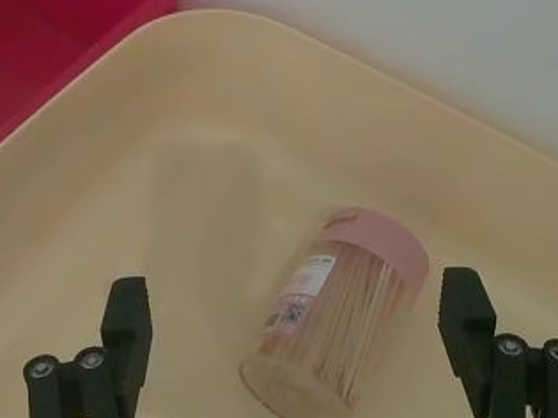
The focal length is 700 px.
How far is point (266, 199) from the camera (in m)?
0.336
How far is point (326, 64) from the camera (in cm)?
30.4
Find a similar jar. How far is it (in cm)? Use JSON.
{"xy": [337, 310], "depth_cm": 26.3}
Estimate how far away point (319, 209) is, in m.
0.338
